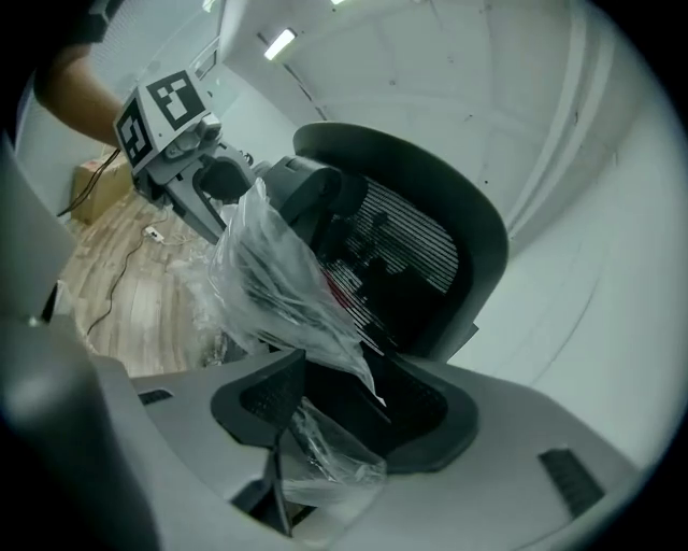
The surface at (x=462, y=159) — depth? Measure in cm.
209.9 centimetres
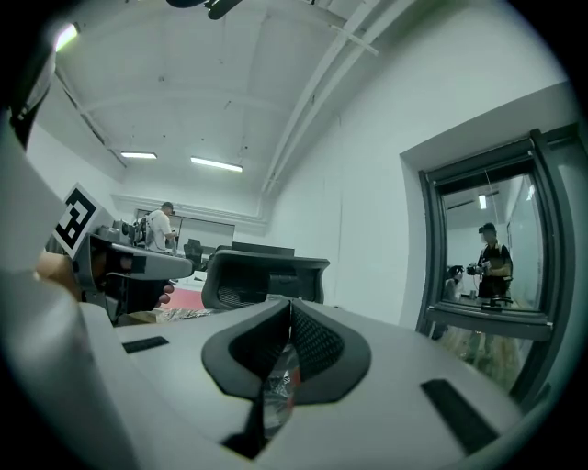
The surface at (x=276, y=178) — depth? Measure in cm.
308.5 centimetres
